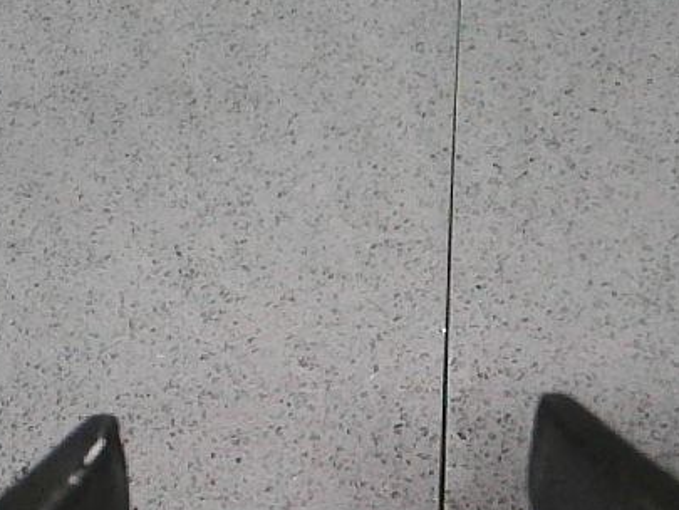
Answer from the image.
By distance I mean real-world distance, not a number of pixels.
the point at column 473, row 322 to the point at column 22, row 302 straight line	19.6 cm.
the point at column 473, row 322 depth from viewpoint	32.9 cm.
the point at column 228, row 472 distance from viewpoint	31.7 cm.
